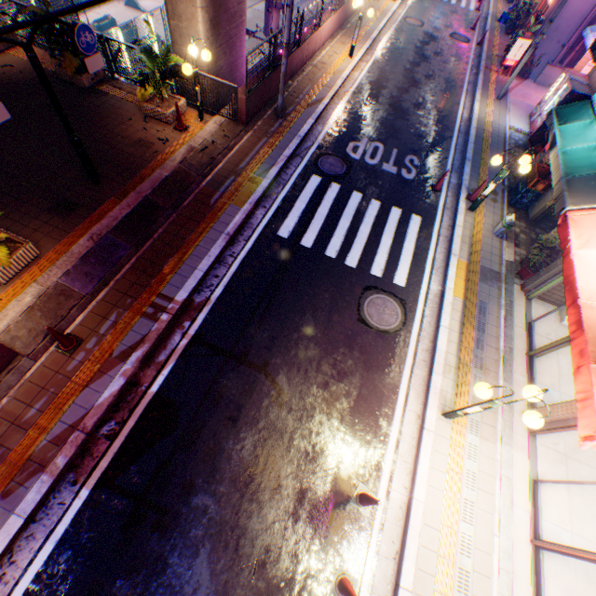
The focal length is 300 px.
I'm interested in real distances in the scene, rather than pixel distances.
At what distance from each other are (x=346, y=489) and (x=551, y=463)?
4709mm

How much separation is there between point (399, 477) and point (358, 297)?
14.1ft

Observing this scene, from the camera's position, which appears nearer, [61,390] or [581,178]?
[61,390]

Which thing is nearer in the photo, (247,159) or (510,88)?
(247,159)

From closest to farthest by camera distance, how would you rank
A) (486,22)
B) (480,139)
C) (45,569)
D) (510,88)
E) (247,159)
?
(45,569) < (247,159) < (480,139) < (510,88) < (486,22)

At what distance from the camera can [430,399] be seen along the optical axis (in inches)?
272

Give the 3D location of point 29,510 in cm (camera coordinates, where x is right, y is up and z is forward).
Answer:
(-444, -351, 492)

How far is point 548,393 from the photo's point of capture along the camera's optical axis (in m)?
7.47

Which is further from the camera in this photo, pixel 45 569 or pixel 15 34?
pixel 15 34

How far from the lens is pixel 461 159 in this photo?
1250cm

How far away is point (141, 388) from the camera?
20.6 ft

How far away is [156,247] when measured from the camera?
7.84 m

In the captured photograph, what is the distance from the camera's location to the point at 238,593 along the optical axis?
16.3ft

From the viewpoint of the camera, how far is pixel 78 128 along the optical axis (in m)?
9.35

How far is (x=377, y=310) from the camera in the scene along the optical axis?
26.8ft

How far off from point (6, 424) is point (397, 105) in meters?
17.4

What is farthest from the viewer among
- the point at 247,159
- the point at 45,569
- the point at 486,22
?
the point at 486,22

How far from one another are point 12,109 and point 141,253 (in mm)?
7039

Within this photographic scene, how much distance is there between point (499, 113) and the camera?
1476cm

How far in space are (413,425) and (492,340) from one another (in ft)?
11.1

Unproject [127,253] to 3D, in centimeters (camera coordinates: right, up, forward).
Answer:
(-432, 112, 754)

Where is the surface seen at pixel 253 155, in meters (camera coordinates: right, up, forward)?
(-1.53, 4.94, 10.30)

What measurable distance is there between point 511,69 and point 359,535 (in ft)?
77.1
